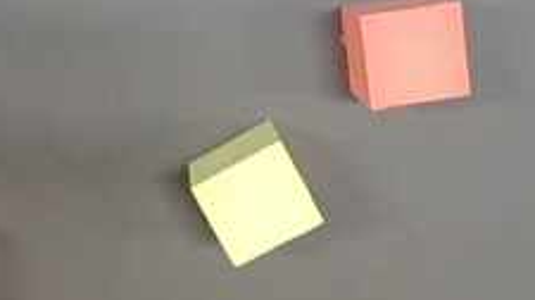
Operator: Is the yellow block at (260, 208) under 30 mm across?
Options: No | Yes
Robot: No
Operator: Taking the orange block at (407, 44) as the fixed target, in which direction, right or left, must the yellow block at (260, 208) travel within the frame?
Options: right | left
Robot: right
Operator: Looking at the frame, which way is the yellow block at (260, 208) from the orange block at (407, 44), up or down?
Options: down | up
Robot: down
